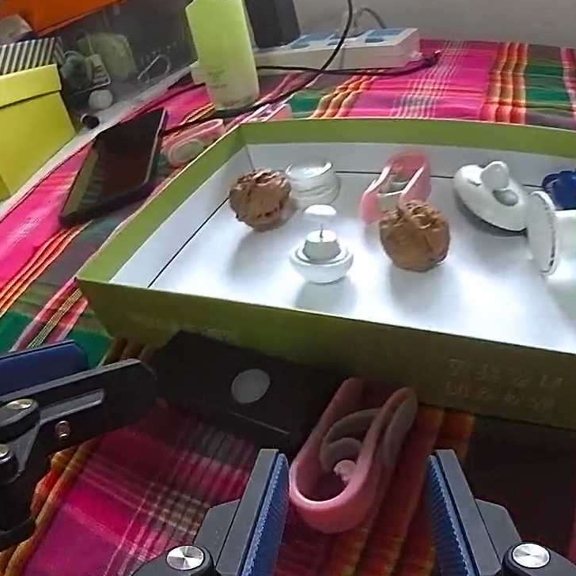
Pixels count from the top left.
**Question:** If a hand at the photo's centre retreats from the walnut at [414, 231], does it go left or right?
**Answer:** left

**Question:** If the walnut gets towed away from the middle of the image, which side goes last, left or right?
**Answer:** left

